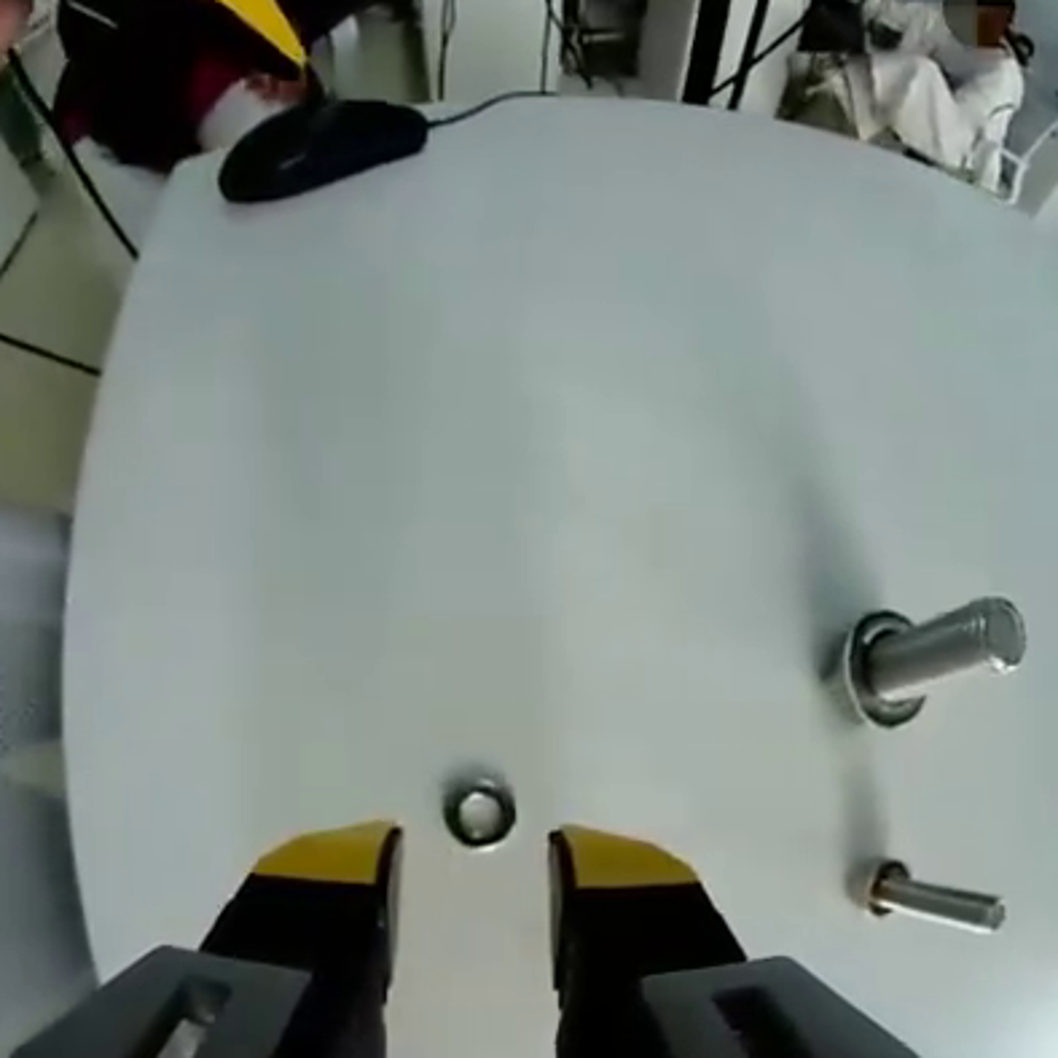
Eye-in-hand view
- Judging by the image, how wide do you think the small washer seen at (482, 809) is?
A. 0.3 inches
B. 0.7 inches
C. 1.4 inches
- B.
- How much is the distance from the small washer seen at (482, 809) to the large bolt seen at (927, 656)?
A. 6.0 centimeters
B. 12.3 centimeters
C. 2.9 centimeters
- B.
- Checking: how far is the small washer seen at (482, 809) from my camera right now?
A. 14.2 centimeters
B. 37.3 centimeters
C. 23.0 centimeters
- A.
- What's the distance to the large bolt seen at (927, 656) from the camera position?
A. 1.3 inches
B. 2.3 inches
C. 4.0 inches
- C.
